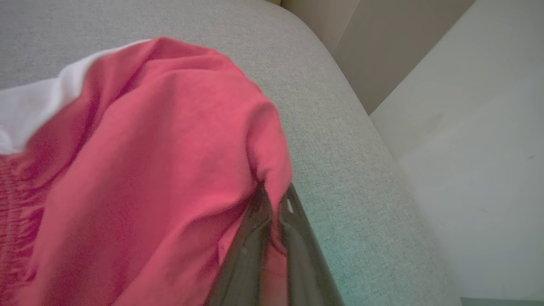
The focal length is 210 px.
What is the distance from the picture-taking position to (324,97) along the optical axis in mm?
222

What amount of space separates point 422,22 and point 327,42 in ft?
0.528

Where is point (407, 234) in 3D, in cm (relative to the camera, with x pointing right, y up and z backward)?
(11.2, -5.3, -17.0)

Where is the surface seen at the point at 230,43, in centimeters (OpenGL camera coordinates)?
(-4.3, 13.3, -21.8)

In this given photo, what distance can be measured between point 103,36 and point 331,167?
0.230 metres

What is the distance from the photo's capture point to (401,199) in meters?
0.187

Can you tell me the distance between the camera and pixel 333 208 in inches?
6.32

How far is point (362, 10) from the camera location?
286 mm

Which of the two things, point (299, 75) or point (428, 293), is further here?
point (299, 75)

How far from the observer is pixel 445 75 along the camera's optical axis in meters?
0.374

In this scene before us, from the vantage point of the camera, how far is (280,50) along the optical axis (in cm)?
24.2

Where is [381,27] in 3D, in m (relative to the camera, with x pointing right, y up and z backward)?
(0.170, 0.222, -0.317)

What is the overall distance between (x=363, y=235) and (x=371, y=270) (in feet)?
0.081

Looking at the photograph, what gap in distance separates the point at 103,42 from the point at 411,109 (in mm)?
504

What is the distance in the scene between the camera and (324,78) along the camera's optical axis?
24.1 centimetres

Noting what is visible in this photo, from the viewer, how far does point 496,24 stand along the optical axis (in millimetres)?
294

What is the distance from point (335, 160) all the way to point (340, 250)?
0.076 metres

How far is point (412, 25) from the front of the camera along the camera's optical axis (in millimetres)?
329

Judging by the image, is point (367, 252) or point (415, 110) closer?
point (367, 252)

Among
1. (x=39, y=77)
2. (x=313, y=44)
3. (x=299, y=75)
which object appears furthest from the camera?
(x=313, y=44)

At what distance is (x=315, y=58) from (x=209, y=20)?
13.1 cm

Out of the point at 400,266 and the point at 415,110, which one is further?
the point at 415,110

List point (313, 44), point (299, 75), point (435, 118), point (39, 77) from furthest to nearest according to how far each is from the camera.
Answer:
point (435, 118), point (313, 44), point (299, 75), point (39, 77)
